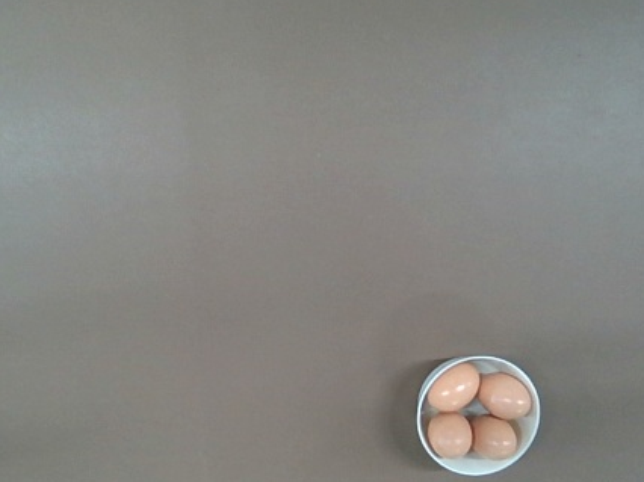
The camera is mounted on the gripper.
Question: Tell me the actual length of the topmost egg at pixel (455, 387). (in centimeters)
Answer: 5.4 cm

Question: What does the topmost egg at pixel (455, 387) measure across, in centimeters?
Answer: 3.5 cm

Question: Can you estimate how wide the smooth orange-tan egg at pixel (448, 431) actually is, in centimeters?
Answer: 4.2 cm

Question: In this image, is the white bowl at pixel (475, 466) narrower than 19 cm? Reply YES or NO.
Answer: YES

